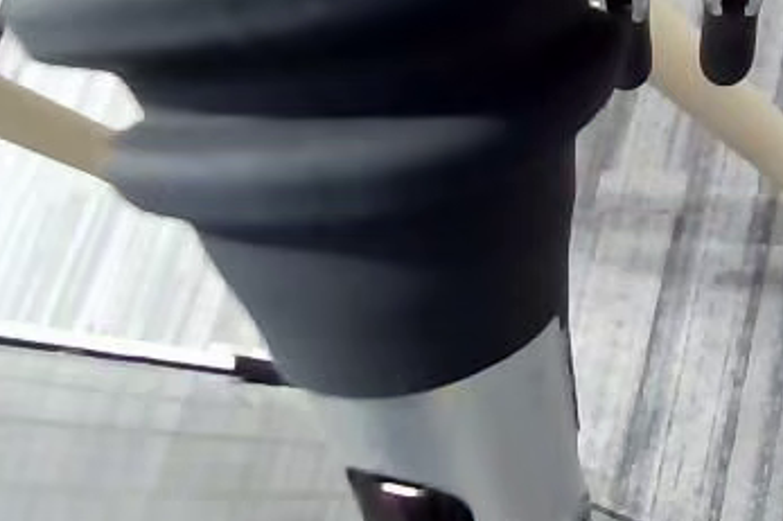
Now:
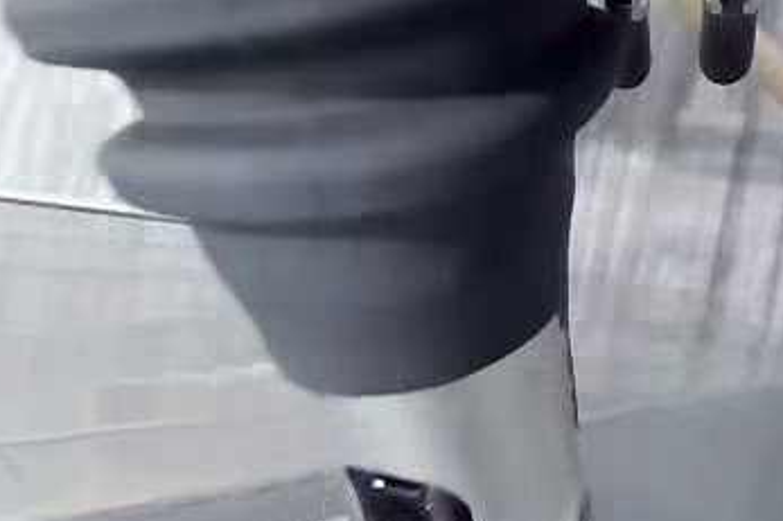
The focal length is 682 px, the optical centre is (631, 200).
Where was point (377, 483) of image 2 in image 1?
on the gripper
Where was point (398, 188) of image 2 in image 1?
on the gripper
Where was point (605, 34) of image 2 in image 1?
on the gripper
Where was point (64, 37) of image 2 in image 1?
on the gripper
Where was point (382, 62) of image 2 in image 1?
on the gripper
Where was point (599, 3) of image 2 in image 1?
on the gripper
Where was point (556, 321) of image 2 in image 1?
on the gripper
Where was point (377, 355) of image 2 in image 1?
on the gripper
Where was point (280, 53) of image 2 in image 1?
on the gripper
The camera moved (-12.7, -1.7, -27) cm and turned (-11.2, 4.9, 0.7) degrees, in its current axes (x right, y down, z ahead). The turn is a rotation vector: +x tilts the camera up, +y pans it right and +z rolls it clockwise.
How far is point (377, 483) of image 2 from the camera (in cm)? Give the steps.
In image 1: it moves with the camera, so can't triangulate
Depth by eye ~ 5.6 cm
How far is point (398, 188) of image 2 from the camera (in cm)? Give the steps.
In image 1: it moves with the camera, so can't triangulate
Depth by eye ~ 4.5 cm
